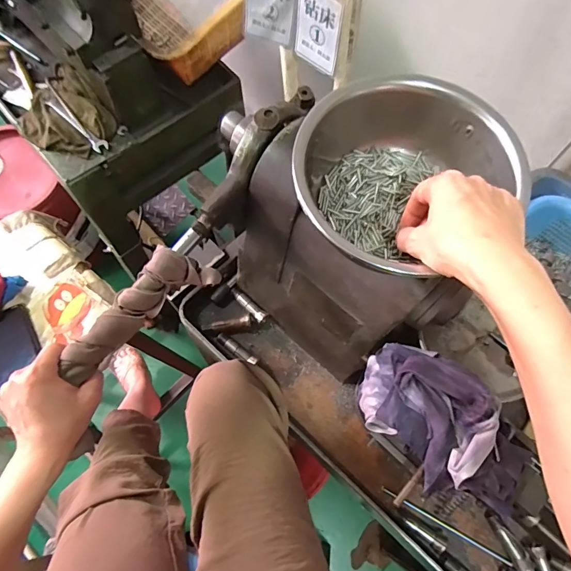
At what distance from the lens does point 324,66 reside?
0.564 metres

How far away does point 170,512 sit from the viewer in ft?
1.692

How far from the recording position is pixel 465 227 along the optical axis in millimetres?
270

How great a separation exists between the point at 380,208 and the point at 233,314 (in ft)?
1.154

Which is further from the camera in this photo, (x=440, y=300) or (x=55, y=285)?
(x=55, y=285)

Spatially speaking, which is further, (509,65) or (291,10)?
(509,65)

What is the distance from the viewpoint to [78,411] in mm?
363

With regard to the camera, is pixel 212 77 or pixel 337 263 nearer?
pixel 337 263

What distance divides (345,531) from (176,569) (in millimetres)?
782

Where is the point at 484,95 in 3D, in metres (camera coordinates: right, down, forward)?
(0.348, -0.323, 0.773)

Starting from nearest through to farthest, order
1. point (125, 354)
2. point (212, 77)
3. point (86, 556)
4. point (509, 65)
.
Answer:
point (86, 556)
point (509, 65)
point (212, 77)
point (125, 354)

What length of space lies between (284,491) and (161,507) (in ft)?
0.735

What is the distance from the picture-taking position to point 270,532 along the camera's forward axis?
0.376 m

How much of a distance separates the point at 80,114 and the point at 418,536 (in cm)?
85.1

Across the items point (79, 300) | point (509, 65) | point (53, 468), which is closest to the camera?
point (53, 468)

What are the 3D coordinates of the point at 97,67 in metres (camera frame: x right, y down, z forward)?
(-0.289, -0.323, 0.672)

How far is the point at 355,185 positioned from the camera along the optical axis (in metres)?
0.387

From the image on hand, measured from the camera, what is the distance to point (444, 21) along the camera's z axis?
0.755m

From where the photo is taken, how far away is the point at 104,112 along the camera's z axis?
0.739 meters

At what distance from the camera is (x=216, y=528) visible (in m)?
0.392

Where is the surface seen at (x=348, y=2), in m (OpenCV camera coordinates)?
(0.066, -0.292, 0.480)

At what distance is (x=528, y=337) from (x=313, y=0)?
45.1 centimetres

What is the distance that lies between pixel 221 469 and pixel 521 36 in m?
0.761
